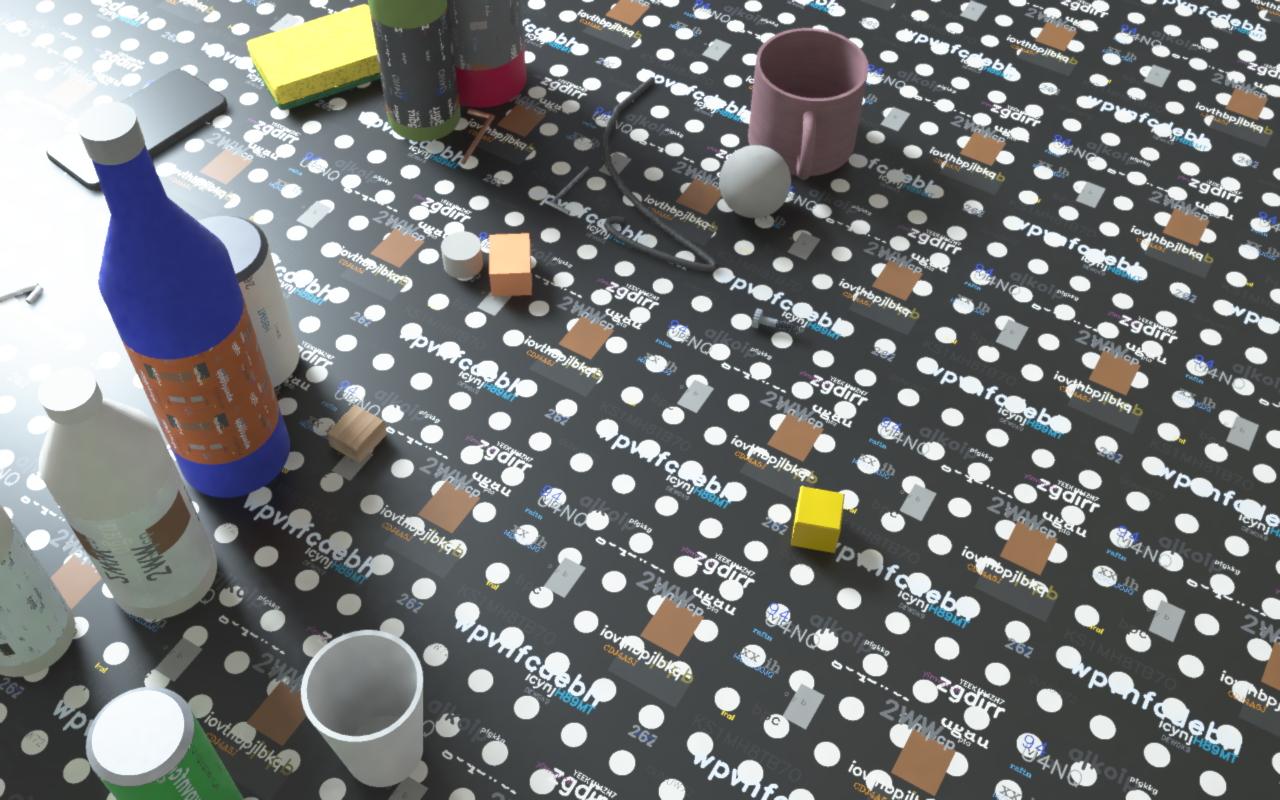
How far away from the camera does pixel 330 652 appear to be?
0.762 m

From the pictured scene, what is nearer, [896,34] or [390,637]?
[390,637]

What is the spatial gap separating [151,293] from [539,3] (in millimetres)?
604

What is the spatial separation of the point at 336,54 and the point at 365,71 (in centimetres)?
2.8

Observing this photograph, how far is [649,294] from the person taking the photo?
104.2cm

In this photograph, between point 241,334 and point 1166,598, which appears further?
point 1166,598

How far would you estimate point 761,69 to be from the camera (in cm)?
111.4

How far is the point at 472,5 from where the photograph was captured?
3.558ft

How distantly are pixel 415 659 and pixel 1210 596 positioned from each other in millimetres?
517

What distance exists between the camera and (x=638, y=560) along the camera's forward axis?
0.900 metres

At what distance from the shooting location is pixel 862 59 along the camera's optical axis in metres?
1.093

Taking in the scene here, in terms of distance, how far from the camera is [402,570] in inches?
35.16

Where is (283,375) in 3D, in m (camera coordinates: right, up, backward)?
(-0.256, 0.018, -0.976)

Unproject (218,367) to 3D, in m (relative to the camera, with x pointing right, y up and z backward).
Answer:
(-0.256, 0.020, -0.826)

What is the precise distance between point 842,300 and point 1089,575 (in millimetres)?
278

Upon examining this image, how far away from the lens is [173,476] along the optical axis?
2.637 ft

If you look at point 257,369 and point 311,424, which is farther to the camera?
point 311,424
